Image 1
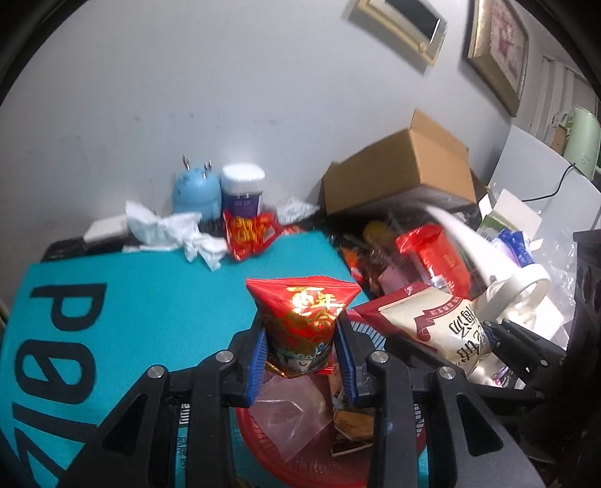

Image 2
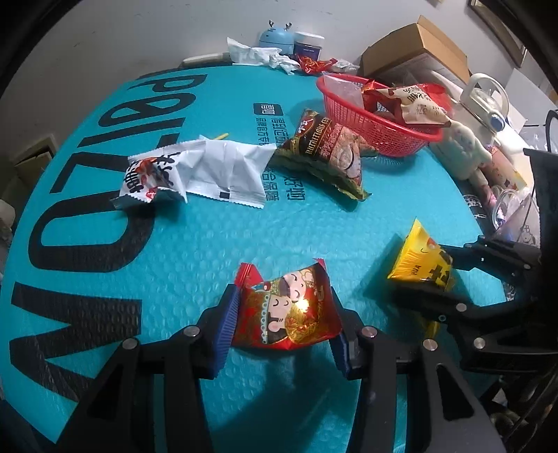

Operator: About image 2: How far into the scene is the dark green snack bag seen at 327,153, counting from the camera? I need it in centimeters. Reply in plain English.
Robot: The dark green snack bag seen at 327,153 appears at a camera distance of 15.9 centimetres.
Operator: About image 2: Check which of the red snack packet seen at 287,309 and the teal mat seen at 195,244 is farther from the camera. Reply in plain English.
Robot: Between the red snack packet seen at 287,309 and the teal mat seen at 195,244, the greater distance from the camera belongs to the teal mat.
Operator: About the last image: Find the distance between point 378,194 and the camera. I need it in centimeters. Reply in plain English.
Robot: The camera sees point 378,194 at a depth of 19.3 centimetres.
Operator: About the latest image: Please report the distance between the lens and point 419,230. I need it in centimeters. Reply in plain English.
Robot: Point 419,230 lies at roughly 14.2 centimetres from the camera.
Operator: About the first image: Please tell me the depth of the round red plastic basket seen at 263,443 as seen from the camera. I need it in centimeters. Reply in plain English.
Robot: The camera sees the round red plastic basket seen at 263,443 at a depth of 12.4 centimetres.
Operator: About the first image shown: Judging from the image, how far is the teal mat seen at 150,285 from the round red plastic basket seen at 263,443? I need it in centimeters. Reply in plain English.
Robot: From the teal mat seen at 150,285 to the round red plastic basket seen at 263,443 it is 24.0 centimetres.
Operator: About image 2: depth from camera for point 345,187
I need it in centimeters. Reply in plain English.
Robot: Point 345,187 lies at roughly 17.0 centimetres from the camera.
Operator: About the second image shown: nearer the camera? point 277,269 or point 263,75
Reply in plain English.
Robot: Of the two, point 277,269 and point 263,75, the one nearest the camera is point 277,269.
